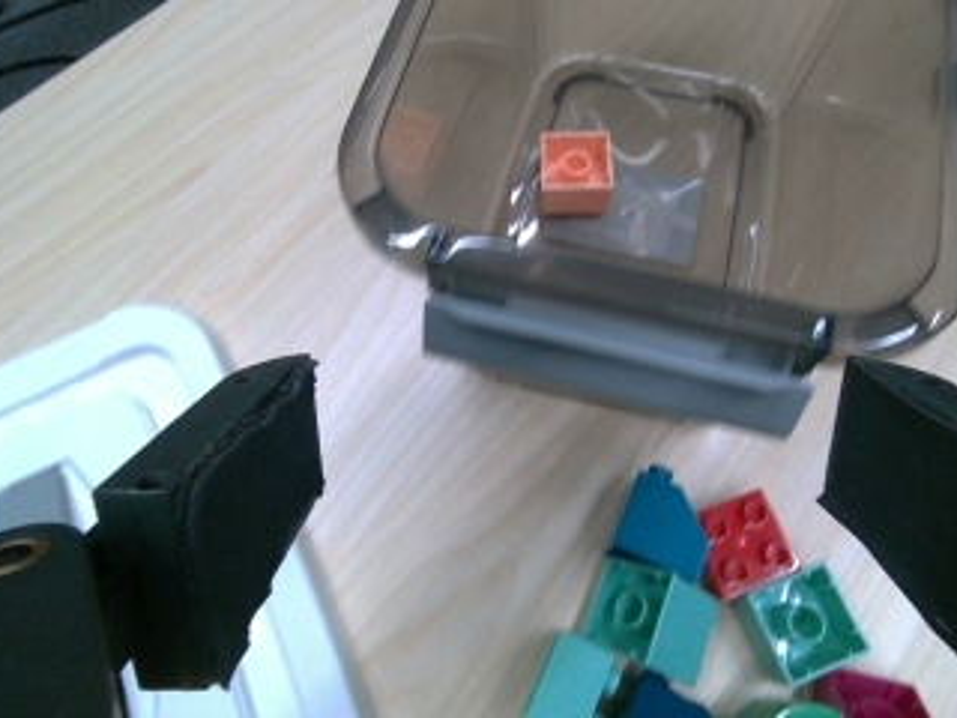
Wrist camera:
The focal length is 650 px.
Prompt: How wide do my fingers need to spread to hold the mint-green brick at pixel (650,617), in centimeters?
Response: 4.1 centimeters or so.

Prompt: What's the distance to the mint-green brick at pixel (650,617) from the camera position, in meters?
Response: It's 0.225 meters away.

